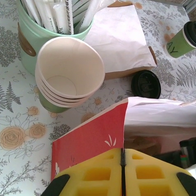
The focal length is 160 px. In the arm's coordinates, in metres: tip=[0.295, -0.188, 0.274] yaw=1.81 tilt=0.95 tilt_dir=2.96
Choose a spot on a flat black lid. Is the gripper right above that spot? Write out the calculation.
Flat black lid: pixel (145, 83)
Going straight down, the gripper lands at: (55, 161)
Gap right in the image: about 0.210 m
Gap up in the image: about 0.201 m
Image right, in the arm's axes = (cos(yaw), sin(yaw)) = (cos(1.81), sin(1.81)) = (-0.237, 0.972)
Image up, in the arm's axes = (-sin(yaw), cos(yaw)) = (-0.972, -0.237)
Move = gap right * image right + gap up * image up = 0.210 * (-0.237, 0.972) + 0.201 * (-0.972, -0.237) = (-0.245, 0.156) m
Goal = tip + move = (0.295, -0.188) + (-0.245, 0.156) = (0.050, -0.032) m
Length of the move = sqrt((-0.245)^2 + 0.156^2) = 0.290 m
Lined up (within 0.02 m)? 0.290 >= 0.02, so no
